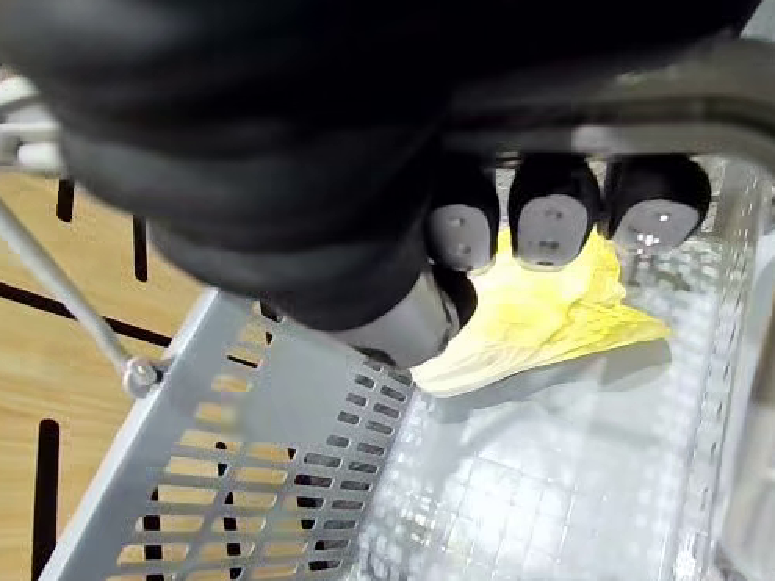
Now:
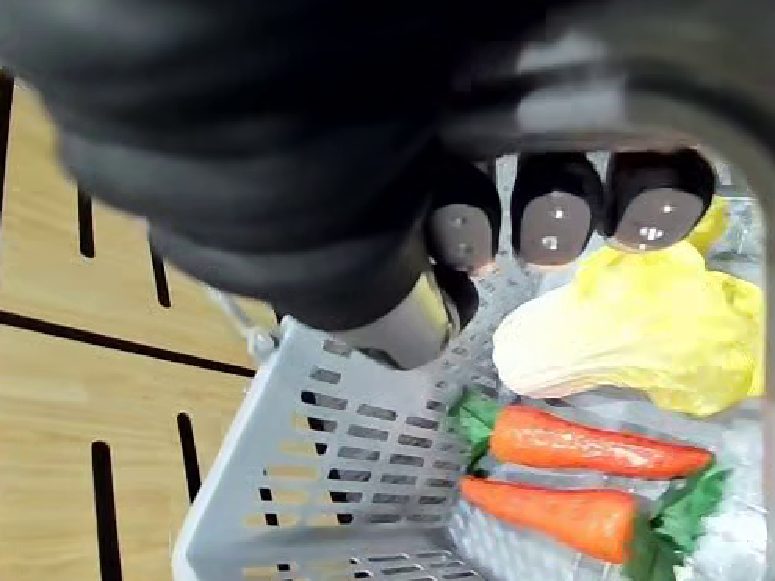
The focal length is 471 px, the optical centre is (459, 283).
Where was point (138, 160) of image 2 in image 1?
on the gripper
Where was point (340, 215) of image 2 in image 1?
on the gripper
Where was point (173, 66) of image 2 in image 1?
on the gripper
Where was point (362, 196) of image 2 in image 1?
on the gripper
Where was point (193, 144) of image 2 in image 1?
on the gripper
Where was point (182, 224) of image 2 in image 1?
on the gripper
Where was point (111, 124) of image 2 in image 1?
on the gripper
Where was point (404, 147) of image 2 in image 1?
on the gripper
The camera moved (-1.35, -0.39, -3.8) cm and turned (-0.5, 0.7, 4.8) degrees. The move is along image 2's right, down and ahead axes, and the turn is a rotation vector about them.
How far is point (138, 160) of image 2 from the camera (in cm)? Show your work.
In image 1: it moves with the camera, so can't triangulate
Depth ~ 5.4 cm
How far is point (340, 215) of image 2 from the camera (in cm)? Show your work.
In image 1: it moves with the camera, so can't triangulate
Depth ~ 6.2 cm
